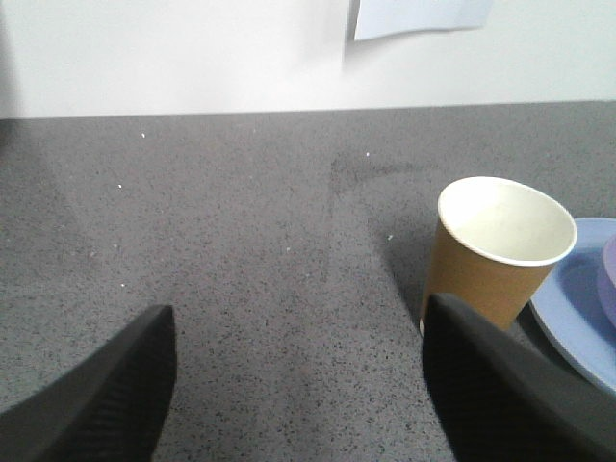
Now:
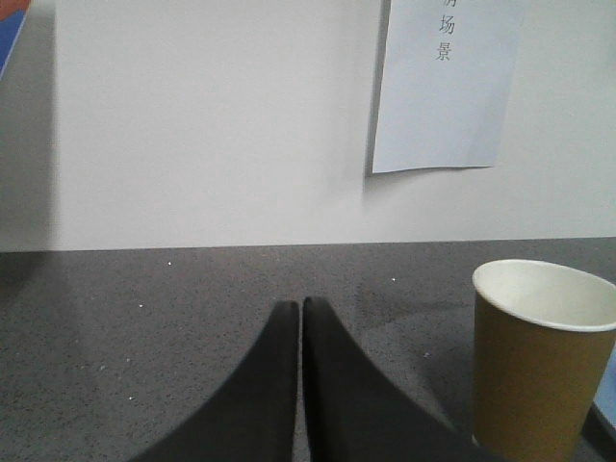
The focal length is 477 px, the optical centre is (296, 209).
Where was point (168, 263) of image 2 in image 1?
[142, 135]
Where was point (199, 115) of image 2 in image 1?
out of view
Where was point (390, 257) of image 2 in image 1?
[366, 127]
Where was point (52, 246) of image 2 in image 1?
[17, 114]
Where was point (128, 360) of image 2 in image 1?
[115, 246]
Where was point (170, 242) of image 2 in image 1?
[142, 107]
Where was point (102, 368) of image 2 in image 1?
[92, 255]
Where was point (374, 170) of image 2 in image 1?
[357, 37]
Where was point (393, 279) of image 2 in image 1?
[367, 154]
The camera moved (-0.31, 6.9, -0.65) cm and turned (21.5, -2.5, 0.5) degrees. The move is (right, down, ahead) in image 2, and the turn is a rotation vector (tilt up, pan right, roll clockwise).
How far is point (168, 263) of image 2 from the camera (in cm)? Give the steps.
Match in image 1: (142, 135)
Lens distortion: small
Without the rotation = (142, 135) rotated by (-21.5, 2.5, -0.5) degrees = (163, 317)
Disparity in y = 317 − 263 = 54 px
Pixels from centre = 317 − 209 = 108 px
Depth = (focal length × move down − pixels from centre × move ahead) ÷ disparity = (477 × 6.9 − 108 × (-0.65)) ÷ 54 = (3291.3 − (-70.2)) ÷ 54 = 3361.5 ÷ 54 = 62.2 cm
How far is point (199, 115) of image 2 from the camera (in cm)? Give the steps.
Match in image 1: out of view, so can't triangulate
Depth by eye ≈ 64.0 cm
